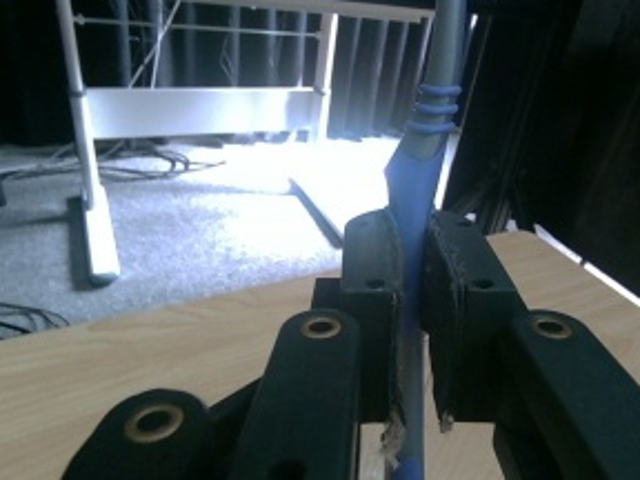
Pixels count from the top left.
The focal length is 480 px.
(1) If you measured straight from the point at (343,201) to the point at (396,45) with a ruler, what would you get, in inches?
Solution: 38.8
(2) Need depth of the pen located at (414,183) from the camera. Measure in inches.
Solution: 3.7
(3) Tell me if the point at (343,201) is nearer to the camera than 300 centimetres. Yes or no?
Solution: Yes.
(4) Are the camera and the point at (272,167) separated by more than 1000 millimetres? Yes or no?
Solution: Yes.
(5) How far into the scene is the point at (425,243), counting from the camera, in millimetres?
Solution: 96
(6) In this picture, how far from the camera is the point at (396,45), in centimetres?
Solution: 234.0
